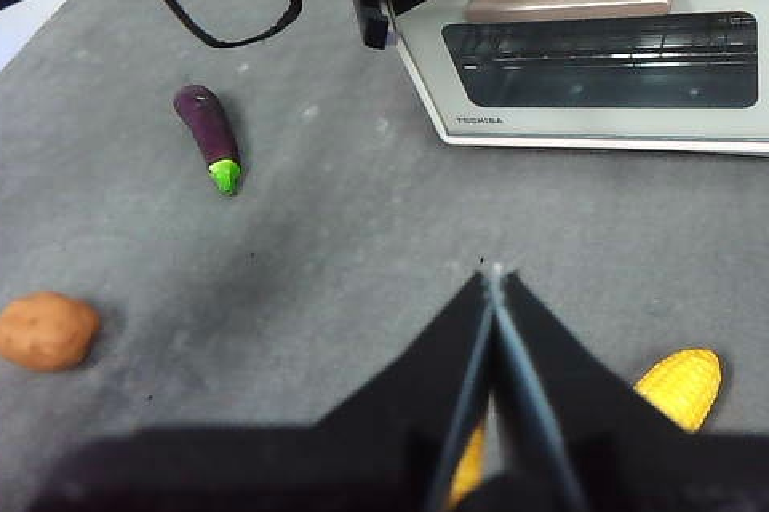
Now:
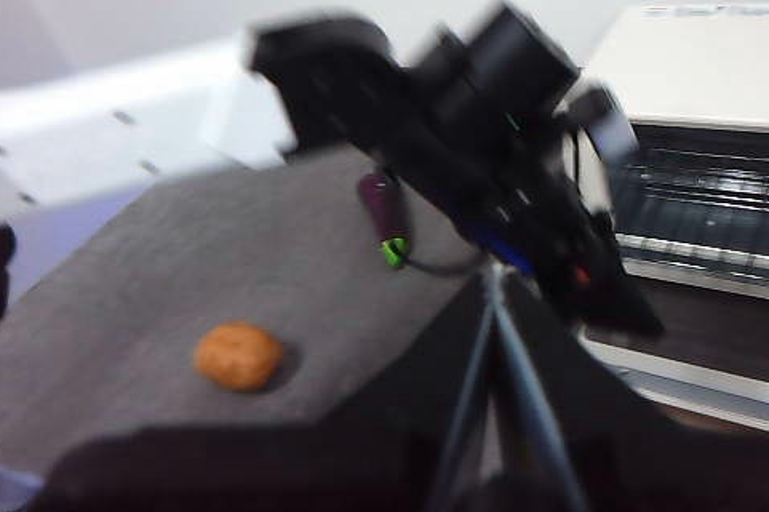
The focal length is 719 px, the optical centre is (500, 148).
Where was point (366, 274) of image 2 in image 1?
[197, 207]
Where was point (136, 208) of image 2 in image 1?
out of view
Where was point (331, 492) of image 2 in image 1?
on the gripper
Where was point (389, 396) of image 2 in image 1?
on the gripper
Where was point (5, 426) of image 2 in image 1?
out of view
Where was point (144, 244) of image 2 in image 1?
out of view
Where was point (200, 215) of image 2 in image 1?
out of view
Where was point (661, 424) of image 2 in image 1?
on the gripper
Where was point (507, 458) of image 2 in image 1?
on the gripper
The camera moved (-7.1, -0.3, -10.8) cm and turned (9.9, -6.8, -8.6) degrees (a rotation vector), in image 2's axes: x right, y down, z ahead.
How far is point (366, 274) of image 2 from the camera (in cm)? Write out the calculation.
In image 1: (197, 207)
Lens distortion: small
Corrected for the turn = (197, 207) rotated by (-9.9, 6.8, 8.6) degrees = (273, 290)
Disparity in x = 273 − 366 = -93 px
Pixels from centre = 273 − 500 = -227 px
Depth = (focal length × move right − pixels from centre × move ahead) / disparity = (719 × (-7.1) − (-227) × (-10.8)) / (-93) = (-5104.9 − 2451.6) / (-93) = -7556.5 / (-93) = 81.3 cm
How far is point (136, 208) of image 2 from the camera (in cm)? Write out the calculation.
In image 1: out of view, so can't triangulate
Depth by eye ≈ 103.9 cm
